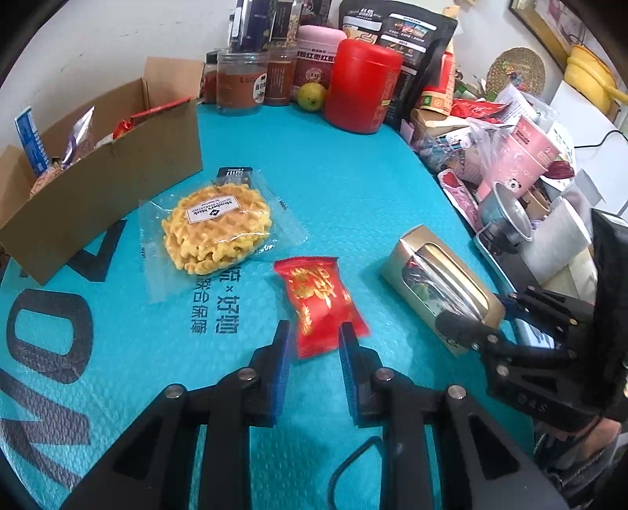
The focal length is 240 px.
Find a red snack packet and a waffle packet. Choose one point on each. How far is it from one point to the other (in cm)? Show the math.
Red snack packet: at (321, 301), depth ≈ 14.2 cm
Waffle packet: at (199, 229), depth ≈ 16.0 cm
Difference across the image ≈ 10.0 cm
Depth difference = 16.0 - 14.2 = 1.8 cm
Total distance = √(difference across the image² + depth difference²) = √(10.0² + 1.8²) = 10.2 cm
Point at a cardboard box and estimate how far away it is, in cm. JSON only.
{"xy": [171, 153], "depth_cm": 18.4}
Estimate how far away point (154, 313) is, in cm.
14.7
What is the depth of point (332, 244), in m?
0.208
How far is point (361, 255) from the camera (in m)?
0.208
